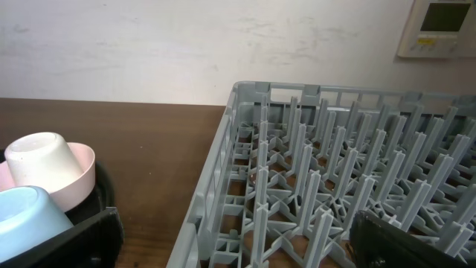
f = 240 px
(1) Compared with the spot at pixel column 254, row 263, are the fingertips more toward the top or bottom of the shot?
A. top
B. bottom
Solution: A. top
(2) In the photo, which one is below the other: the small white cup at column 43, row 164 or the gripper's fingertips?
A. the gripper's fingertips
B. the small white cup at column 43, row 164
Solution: A. the gripper's fingertips
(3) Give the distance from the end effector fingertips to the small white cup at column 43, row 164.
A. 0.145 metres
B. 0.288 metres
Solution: B. 0.288 metres
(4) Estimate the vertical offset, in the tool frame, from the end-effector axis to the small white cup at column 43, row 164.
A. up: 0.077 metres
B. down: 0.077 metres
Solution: B. down: 0.077 metres
